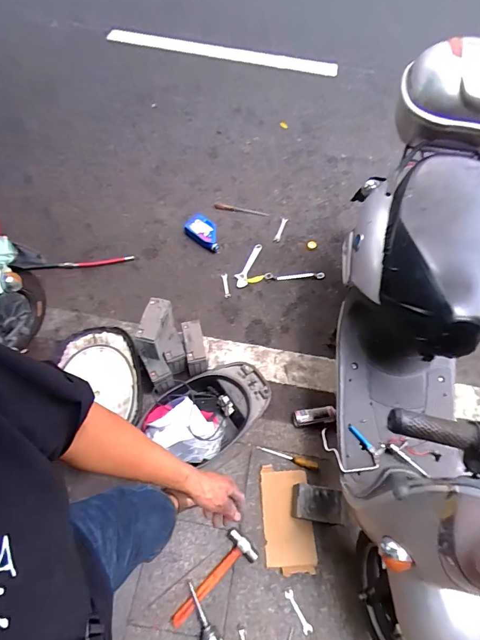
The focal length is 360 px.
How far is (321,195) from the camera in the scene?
7.003ft

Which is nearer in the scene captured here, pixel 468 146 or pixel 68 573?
pixel 68 573

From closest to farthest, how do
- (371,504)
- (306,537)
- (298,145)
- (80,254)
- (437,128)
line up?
1. (371,504)
2. (437,128)
3. (306,537)
4. (80,254)
5. (298,145)

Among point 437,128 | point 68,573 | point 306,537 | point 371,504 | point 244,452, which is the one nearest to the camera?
point 68,573

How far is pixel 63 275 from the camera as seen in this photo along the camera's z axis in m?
1.70

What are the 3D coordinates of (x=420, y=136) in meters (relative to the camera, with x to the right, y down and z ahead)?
(0.564, -0.574, 1.114)

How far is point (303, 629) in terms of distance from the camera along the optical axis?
114.9 centimetres

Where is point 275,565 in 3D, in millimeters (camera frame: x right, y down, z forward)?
(120, 832, 1210)

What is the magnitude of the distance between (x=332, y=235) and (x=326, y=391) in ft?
2.85

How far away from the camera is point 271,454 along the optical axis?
1387 millimetres

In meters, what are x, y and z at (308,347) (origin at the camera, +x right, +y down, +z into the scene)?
(0.310, 0.122, 1.608)

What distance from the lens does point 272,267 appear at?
1859 millimetres

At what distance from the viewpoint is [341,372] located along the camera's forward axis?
1.24 m

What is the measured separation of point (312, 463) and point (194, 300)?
885 millimetres

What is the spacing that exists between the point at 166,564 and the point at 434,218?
137.1 cm

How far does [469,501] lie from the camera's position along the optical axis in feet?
1.98

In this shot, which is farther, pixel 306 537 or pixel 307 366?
pixel 307 366

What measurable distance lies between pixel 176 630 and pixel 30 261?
1280 millimetres

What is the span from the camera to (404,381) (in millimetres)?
1271

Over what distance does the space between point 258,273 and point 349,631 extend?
1439 millimetres

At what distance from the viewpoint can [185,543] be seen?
121.9cm

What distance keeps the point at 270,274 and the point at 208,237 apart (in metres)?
0.38

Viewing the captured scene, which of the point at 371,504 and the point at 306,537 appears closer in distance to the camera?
the point at 371,504
